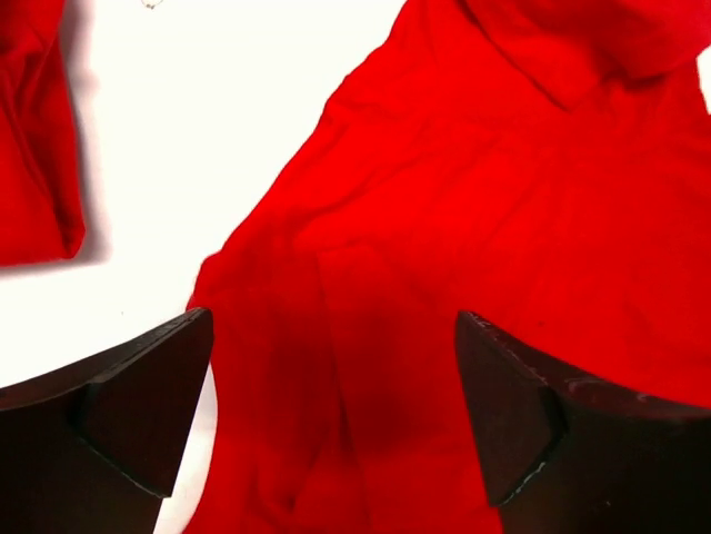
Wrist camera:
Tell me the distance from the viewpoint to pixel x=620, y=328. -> Roughly 24.1 centimeters.
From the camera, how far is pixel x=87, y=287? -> Looks like 25.5 centimeters.
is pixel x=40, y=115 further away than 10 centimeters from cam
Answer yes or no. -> yes
